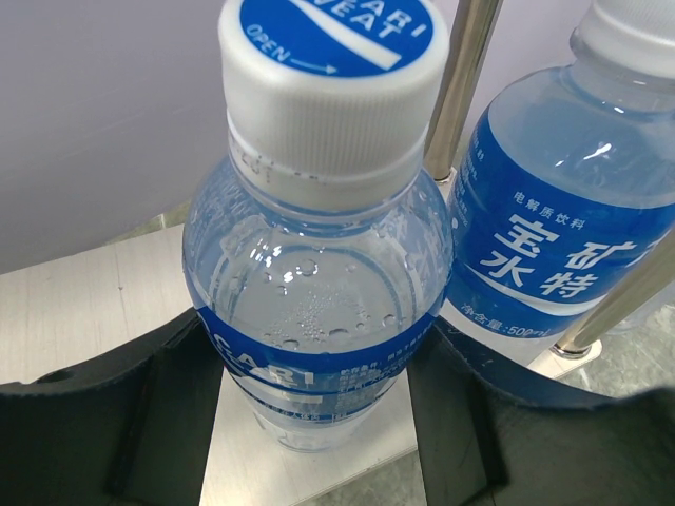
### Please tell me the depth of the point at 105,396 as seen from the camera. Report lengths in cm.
6.7

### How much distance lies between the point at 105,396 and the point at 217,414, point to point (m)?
0.170

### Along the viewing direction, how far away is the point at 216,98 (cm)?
35.9

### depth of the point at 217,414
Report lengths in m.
0.222

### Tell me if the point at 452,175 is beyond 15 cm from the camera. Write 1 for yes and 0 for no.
1

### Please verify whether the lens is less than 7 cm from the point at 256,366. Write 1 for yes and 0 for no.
0

